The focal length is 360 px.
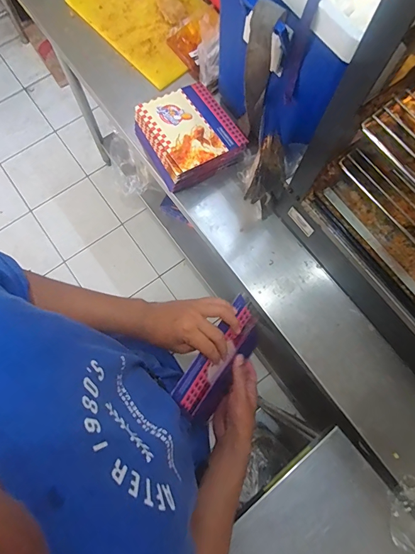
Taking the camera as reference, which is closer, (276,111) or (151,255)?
(276,111)

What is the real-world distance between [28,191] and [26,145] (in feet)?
0.785

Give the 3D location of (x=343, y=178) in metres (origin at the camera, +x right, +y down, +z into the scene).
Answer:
(0.236, -0.171, 0.622)

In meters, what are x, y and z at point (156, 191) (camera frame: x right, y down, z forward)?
(-0.208, -0.346, 1.452)

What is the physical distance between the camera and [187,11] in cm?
84.0

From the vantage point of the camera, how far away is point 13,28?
175.0 centimetres

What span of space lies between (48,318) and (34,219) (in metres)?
1.522

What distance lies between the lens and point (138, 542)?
0.224 m

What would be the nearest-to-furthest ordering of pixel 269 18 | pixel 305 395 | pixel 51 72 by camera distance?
pixel 269 18
pixel 305 395
pixel 51 72

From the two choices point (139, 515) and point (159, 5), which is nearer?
point (139, 515)

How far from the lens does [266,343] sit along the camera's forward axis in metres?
1.501

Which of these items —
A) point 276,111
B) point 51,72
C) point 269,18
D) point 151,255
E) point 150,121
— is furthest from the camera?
point 51,72

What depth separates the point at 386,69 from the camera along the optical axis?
417mm

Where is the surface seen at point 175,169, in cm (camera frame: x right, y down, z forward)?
(-6.1, -20.6, 68.9)

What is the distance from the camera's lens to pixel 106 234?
1.619 metres

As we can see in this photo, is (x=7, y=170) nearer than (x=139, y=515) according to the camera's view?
No

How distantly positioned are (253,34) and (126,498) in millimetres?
559

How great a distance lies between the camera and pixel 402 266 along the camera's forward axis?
1.935 feet

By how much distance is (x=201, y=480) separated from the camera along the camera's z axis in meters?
0.490

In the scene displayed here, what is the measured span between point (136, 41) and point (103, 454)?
90.5 centimetres

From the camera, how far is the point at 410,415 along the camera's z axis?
680 mm

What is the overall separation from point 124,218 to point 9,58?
104.5 cm

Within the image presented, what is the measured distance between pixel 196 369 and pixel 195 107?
533 mm
